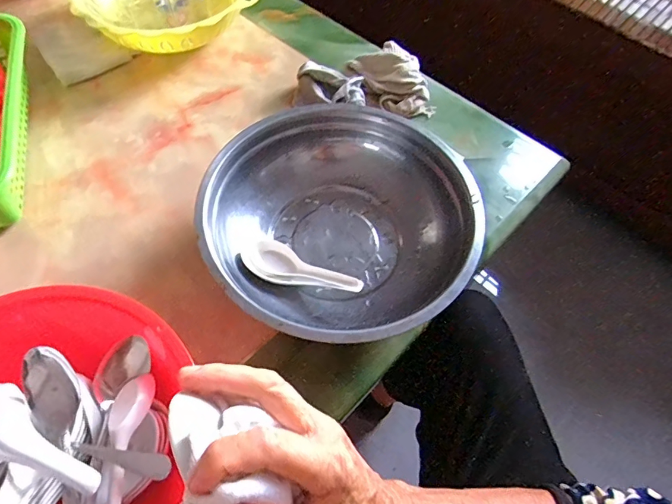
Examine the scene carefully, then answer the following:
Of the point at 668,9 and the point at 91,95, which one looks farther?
the point at 668,9

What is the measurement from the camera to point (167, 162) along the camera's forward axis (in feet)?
1.695

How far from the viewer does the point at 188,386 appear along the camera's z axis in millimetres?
245

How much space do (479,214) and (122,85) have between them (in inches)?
18.90

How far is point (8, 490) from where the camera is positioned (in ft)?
0.963

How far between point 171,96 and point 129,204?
0.173 m

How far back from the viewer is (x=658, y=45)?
2.649 ft

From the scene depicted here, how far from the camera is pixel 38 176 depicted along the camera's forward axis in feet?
1.623

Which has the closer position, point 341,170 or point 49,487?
point 49,487

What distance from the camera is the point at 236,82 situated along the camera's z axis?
1.940 feet

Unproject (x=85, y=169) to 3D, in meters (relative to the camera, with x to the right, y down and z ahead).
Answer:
(-0.292, -0.096, 0.505)

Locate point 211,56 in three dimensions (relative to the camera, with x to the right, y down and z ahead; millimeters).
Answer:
(-174, -273, 613)

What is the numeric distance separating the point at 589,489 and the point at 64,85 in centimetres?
70.1

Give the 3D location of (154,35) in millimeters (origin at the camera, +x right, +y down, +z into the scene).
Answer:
(-232, -276, 557)

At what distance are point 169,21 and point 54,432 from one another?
1.796ft

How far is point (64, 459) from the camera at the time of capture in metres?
0.300

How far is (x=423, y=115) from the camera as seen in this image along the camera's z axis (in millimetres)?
574

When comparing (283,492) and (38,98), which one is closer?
(283,492)

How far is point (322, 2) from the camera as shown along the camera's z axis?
1.312 metres

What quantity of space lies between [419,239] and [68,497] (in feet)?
1.192

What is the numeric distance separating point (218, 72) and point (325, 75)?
151 mm

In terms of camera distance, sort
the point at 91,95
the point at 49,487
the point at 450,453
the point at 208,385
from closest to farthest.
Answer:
the point at 208,385
the point at 49,487
the point at 450,453
the point at 91,95

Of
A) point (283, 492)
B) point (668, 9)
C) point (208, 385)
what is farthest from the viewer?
point (668, 9)
